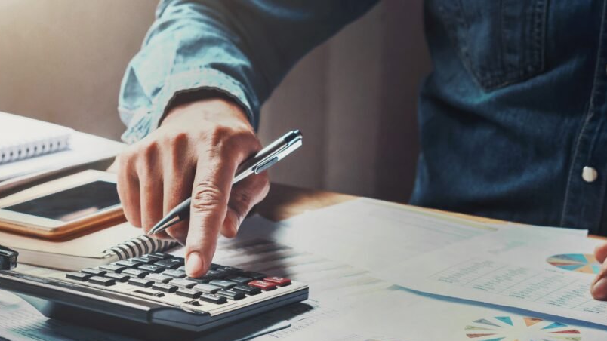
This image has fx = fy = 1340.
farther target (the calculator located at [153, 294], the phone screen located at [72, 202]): phone screen
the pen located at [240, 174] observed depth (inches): 37.3
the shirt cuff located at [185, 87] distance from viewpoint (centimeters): 106.1
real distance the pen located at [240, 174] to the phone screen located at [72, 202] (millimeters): 156
